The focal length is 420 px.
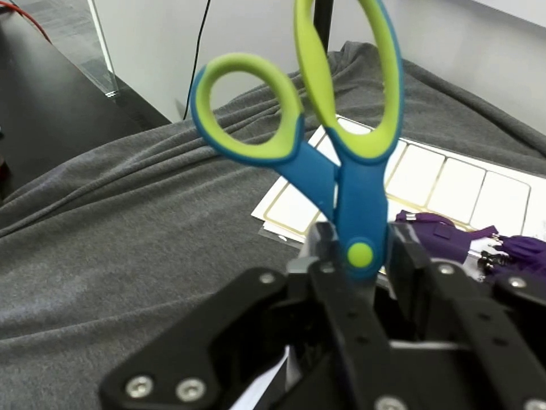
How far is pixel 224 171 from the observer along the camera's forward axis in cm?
50.9

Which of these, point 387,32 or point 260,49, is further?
point 260,49

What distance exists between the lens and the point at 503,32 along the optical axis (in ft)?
1.842

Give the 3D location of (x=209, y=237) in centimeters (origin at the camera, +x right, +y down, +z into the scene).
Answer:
(-6.7, 3.4, 44.3)

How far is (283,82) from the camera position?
0.159 meters

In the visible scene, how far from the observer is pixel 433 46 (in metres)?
0.647

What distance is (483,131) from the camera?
1.908 ft

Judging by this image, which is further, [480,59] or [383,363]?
[480,59]

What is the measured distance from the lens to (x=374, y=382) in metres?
0.072

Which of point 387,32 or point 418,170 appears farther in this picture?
point 418,170

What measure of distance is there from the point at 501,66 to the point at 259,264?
1.500 ft

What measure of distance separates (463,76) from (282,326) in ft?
2.085

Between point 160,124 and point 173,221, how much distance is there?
1260 millimetres

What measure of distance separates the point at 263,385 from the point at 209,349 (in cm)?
25.8

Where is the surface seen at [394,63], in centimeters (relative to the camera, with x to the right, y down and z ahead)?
(4.7, -5.4, 15.9)

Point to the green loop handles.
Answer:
(342, 124)

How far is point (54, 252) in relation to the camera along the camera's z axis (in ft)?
1.402

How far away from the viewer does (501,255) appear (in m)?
0.402
